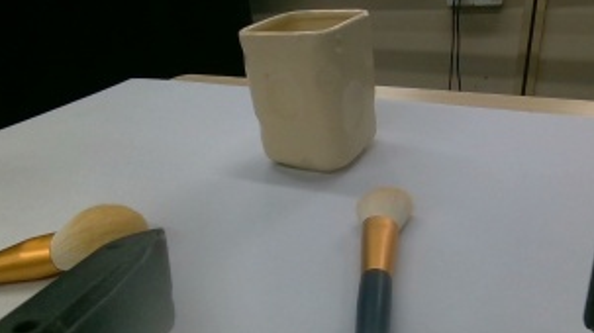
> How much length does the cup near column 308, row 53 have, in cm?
13.6 cm
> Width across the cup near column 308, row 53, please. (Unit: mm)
95 mm
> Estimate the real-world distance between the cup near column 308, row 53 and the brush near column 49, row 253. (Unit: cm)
20.6 cm
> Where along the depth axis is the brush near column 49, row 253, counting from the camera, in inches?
10.1 in
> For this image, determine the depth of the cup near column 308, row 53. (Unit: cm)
28.6 cm
